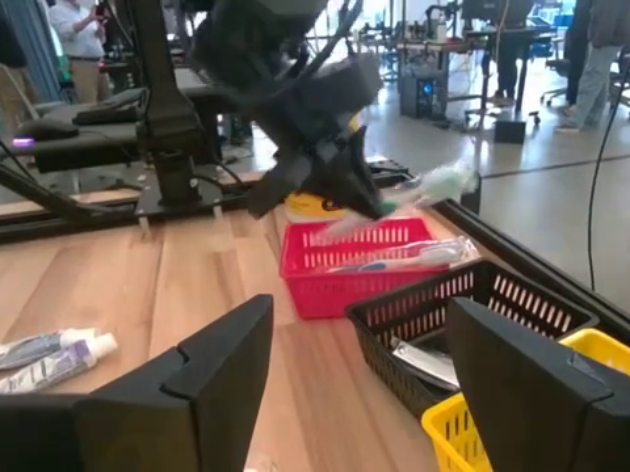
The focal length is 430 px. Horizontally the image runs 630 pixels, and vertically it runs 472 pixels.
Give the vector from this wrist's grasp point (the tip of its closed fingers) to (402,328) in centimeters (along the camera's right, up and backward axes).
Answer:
(6.0, -5.9, -25.1)

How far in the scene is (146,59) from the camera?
1.810 feet

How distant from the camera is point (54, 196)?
2.014ft

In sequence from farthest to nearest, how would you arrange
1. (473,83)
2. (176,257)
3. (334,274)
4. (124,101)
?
(473,83), (124,101), (176,257), (334,274)

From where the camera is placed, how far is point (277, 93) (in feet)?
1.08

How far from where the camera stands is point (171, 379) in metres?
0.06

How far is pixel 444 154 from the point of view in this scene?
356.2 cm

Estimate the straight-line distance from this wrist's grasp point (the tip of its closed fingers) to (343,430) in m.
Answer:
0.22

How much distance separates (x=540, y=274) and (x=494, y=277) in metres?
0.09

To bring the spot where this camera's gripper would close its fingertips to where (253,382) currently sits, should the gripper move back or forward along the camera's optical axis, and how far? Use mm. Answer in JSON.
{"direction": "back", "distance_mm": 23}

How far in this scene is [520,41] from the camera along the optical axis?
13.020ft

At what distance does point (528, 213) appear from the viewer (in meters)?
2.56

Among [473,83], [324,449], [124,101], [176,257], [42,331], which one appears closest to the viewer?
[324,449]

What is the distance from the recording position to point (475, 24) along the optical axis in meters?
4.01

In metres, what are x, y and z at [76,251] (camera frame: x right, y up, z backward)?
(-0.314, -0.020, -0.572)

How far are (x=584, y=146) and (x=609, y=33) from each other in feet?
3.14

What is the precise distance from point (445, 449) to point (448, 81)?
482.7 centimetres

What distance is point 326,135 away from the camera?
0.34 m

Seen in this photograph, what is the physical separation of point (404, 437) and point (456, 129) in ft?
14.51

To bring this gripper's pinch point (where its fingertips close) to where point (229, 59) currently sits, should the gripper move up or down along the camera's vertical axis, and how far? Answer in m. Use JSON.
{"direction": "up", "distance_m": 0.149}

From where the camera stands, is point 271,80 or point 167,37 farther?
point 167,37

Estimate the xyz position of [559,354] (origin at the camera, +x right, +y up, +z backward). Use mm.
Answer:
(43, -21, -72)

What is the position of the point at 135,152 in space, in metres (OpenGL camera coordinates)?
(-0.379, 0.177, -0.918)

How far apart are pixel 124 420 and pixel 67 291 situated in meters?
0.52

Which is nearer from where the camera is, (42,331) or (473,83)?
(42,331)

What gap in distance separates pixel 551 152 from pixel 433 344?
3.85m

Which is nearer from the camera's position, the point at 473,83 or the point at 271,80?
the point at 271,80
